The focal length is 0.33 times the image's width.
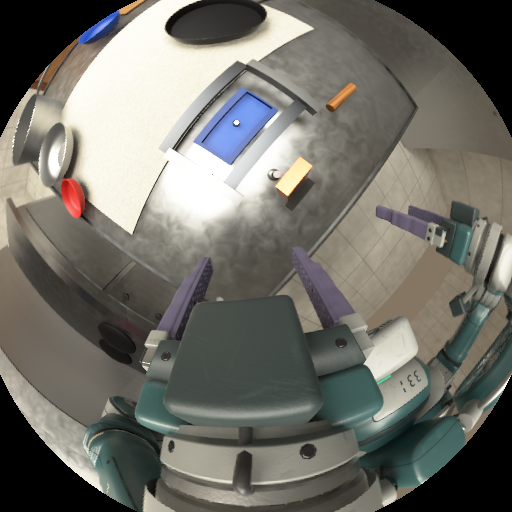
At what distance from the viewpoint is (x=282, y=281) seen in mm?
664

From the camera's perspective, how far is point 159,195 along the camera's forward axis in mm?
482

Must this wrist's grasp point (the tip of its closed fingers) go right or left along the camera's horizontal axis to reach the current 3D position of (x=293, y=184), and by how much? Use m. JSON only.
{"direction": "right", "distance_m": 0.076}

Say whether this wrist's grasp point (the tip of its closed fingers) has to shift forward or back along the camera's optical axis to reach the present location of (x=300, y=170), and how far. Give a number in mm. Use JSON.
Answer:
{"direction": "forward", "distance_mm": 123}

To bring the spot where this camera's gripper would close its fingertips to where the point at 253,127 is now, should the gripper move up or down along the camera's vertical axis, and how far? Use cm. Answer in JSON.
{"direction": "up", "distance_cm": 33.8}

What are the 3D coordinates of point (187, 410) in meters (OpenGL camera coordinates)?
(-0.013, -0.028, -0.020)

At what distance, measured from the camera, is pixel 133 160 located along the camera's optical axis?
40.1 centimetres

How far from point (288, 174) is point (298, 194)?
0.14m

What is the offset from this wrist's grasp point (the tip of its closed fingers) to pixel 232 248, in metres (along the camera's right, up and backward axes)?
(-0.078, 0.030, -0.421)

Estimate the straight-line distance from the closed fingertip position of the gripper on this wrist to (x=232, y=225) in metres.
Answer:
0.41

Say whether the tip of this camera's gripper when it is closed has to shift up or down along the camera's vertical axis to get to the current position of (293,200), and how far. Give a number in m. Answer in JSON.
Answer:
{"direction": "up", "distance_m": 0.151}

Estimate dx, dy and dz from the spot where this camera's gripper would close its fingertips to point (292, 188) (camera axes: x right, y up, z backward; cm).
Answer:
(7.4, 13.3, -13.5)

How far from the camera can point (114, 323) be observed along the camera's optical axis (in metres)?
0.68

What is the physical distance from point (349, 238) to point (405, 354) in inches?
66.47

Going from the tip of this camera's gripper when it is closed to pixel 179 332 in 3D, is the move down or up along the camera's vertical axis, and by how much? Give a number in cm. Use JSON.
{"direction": "down", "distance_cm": 3.8}

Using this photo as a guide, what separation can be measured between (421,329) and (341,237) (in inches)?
145.60

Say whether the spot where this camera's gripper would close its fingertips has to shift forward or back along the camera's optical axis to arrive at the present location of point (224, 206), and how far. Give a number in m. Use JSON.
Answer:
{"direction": "forward", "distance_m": 0.356}

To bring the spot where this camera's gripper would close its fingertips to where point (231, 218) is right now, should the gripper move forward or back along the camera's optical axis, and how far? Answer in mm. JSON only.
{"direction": "forward", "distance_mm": 376}

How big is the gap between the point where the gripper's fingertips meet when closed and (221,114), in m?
0.40

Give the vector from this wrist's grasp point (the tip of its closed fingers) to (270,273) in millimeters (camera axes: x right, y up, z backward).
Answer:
(60, -64, -479)
